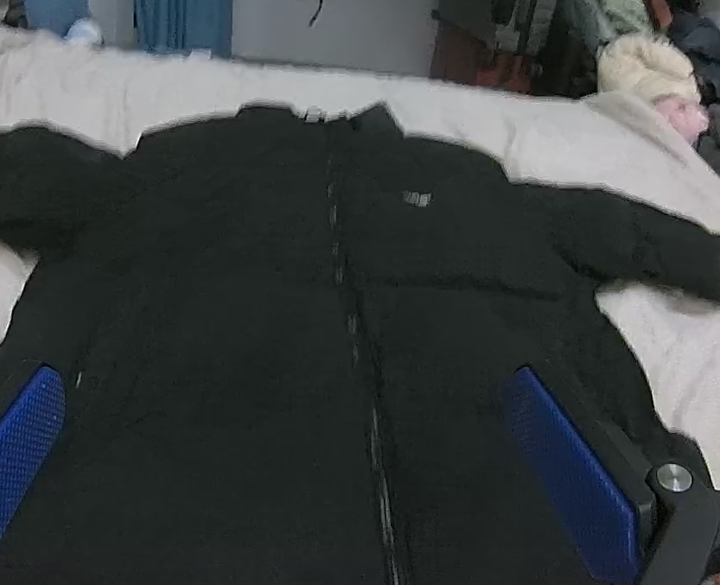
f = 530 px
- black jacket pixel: <263, 320>
